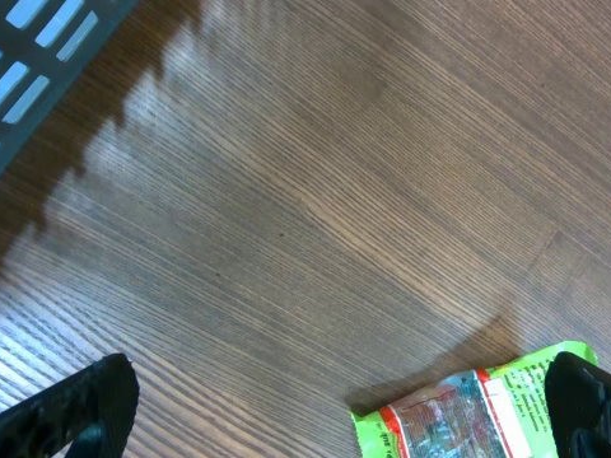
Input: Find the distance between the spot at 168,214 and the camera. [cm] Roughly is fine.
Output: Approx. 26 cm
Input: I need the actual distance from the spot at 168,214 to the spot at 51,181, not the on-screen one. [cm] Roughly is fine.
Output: Approx. 7 cm
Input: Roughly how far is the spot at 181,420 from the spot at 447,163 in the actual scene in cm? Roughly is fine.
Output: Approx. 24 cm
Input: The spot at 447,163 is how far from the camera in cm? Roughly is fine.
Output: Approx. 28 cm
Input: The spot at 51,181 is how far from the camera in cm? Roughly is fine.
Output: Approx. 25 cm
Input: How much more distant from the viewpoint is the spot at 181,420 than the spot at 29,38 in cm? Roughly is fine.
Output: Approx. 9 cm
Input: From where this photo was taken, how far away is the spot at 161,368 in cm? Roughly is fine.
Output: Approx. 26 cm
